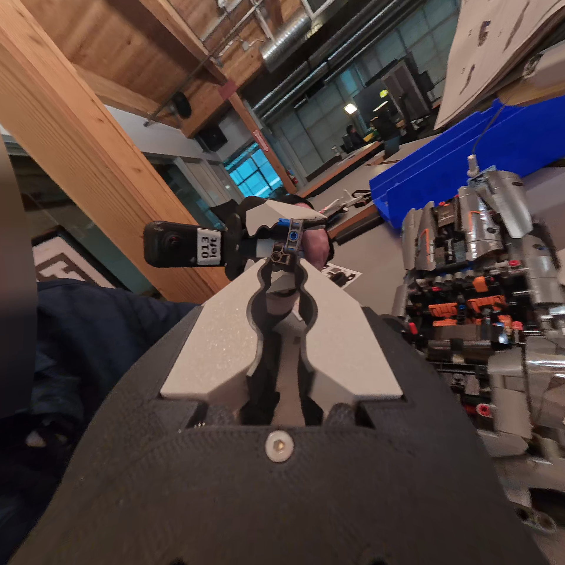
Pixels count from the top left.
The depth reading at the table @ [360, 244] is 577 millimetres.
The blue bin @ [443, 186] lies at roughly 411 millimetres from the camera.
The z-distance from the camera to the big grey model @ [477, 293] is 214 millimetres.
